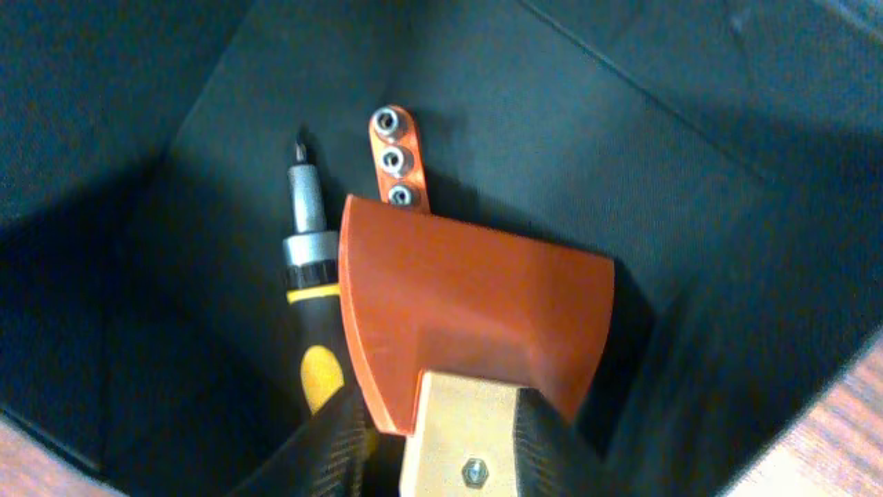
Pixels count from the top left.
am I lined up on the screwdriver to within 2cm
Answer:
No
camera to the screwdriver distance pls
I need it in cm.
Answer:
15.7cm
